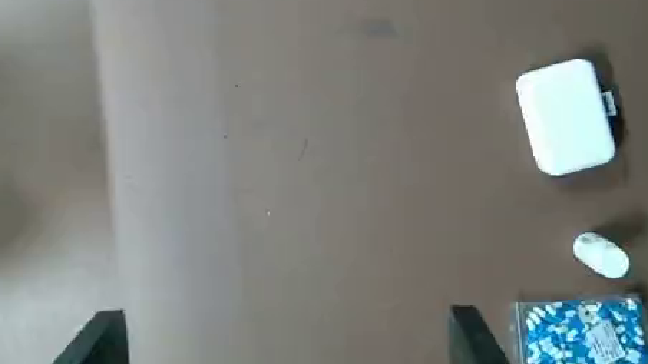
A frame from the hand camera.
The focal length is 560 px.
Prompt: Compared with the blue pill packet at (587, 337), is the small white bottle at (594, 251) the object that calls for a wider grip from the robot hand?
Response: no

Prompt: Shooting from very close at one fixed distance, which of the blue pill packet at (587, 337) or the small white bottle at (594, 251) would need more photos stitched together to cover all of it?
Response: the blue pill packet

